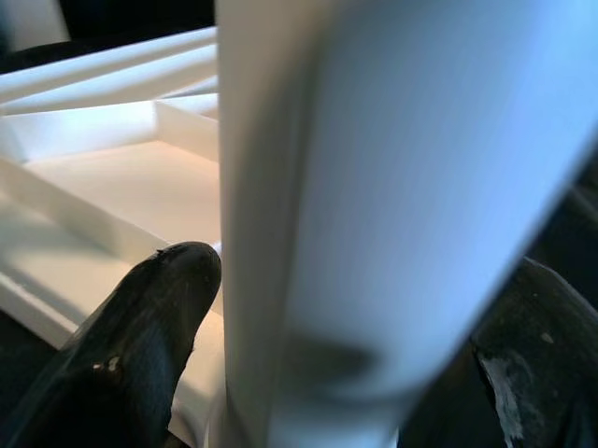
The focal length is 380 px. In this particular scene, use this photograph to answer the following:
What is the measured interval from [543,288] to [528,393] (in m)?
0.019

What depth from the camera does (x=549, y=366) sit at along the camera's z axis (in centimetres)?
6.4

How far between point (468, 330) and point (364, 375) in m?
0.025

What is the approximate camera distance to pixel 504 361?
7.2 cm

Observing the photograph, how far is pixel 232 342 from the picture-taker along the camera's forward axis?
0.286 feet

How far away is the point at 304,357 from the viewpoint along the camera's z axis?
0.064 meters

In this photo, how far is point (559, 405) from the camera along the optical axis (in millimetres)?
62

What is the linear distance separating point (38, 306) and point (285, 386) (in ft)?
0.409

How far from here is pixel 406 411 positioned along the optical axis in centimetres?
7.9

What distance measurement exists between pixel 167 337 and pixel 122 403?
0.53 inches

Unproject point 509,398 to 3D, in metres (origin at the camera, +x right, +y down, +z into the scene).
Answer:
(0.040, 0.034, 0.071)

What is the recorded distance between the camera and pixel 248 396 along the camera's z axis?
83 millimetres

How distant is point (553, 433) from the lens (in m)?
0.063

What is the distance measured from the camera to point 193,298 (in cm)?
8.1

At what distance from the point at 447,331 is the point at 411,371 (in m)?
0.010

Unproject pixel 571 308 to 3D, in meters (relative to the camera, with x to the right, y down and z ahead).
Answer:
(0.046, 0.015, 0.064)

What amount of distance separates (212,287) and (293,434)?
1.45 inches

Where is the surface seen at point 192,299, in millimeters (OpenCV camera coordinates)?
(-23, 17, 80)
